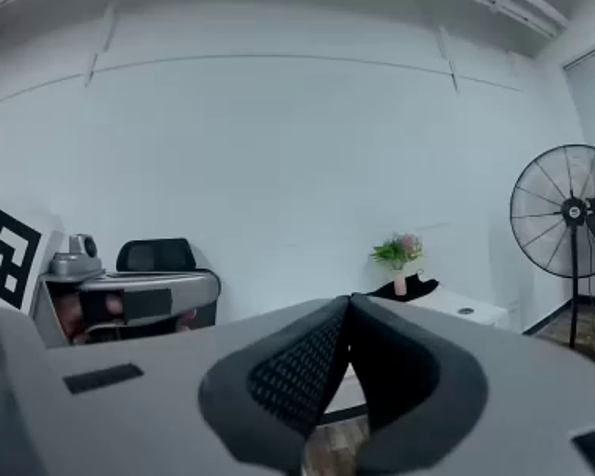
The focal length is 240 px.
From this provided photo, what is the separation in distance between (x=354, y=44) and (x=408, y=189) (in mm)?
1008

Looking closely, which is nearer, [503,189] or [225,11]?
[225,11]

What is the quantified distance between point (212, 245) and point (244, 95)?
79.4 centimetres

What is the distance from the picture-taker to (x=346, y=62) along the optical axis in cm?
115.8

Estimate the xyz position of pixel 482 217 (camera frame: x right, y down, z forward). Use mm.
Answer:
(1192, -78, 1257)

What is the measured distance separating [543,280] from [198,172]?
2.54 meters

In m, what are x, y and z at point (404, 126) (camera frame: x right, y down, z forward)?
(0.623, -0.650, 1.198)

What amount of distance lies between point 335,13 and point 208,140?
1209mm

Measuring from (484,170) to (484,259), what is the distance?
618 mm

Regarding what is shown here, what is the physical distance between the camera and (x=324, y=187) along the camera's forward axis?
1.19 meters

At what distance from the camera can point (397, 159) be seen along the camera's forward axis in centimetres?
120.5

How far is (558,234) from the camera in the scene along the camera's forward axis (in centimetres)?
87.4

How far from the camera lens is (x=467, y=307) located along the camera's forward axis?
796mm

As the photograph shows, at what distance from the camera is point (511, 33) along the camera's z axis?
1222 mm

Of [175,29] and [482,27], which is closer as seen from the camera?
[175,29]

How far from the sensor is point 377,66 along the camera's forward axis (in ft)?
3.84

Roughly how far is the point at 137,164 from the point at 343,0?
1.71 metres

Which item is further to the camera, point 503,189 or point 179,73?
point 503,189

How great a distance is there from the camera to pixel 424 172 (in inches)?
48.01

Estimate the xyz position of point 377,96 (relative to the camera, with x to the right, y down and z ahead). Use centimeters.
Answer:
(45.4, -83.1, 117.9)

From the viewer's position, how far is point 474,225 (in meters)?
1.25
